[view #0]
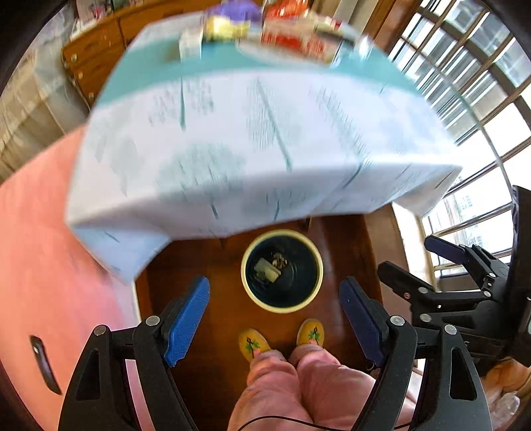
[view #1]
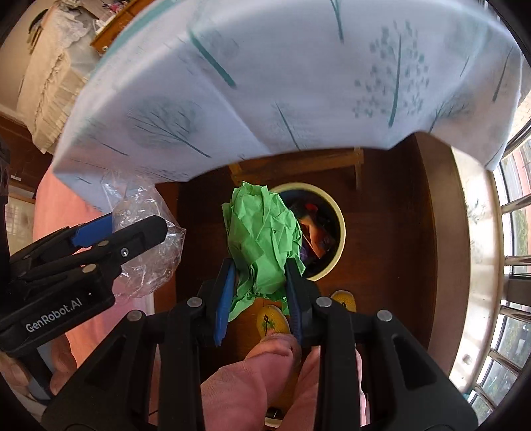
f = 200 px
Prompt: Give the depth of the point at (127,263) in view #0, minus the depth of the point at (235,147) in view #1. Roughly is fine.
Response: 4 cm

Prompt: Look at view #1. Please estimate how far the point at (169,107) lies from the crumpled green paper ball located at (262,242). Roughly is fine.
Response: 14 cm

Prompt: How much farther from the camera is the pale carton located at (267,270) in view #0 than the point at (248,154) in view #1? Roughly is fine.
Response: 54 cm

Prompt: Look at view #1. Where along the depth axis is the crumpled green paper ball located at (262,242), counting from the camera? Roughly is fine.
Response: 11 cm

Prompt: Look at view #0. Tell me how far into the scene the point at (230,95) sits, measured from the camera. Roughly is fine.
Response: 22 cm

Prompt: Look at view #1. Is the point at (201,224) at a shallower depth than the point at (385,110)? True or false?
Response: false

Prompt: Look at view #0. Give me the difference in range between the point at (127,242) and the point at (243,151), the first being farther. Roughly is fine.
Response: 4 cm

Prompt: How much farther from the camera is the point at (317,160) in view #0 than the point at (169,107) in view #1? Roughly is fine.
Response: 5 cm

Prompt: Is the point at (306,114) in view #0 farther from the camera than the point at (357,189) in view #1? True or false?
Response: false

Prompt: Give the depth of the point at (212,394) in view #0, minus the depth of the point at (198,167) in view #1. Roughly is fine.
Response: 35 cm

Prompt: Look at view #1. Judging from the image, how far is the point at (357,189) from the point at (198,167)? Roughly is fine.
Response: 56 cm

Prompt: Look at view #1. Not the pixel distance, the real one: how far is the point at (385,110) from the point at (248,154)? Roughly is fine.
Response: 17 cm

